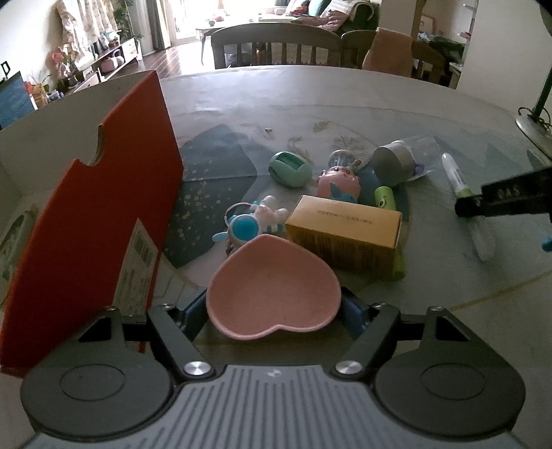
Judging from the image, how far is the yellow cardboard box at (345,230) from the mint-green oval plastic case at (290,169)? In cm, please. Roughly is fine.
9
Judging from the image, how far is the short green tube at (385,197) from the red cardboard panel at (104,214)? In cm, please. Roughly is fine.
20
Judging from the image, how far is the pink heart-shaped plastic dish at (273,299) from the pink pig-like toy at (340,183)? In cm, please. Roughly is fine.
10
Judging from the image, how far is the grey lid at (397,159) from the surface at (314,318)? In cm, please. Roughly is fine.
15
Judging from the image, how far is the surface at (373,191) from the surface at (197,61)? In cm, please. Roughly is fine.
343
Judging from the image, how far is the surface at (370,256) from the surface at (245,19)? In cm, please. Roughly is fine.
378
